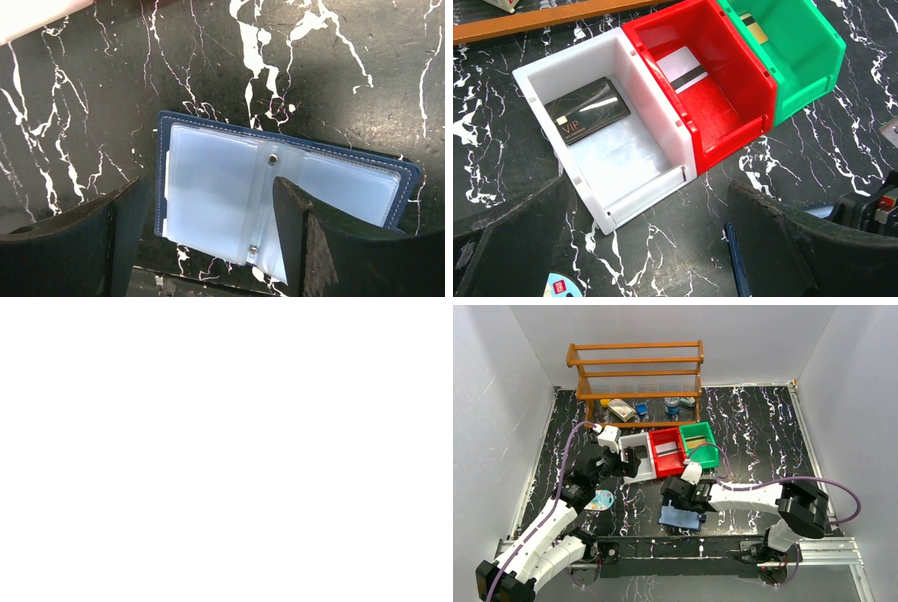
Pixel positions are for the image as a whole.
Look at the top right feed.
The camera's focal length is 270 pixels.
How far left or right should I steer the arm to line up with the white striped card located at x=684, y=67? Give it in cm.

right: 4.9 cm

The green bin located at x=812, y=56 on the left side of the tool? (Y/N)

N

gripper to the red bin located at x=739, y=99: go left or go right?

right

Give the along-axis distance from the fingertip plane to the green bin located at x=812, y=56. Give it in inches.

9.8 in

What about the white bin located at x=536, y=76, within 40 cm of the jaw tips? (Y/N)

Y

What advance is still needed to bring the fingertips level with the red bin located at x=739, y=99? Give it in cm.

19.4 cm

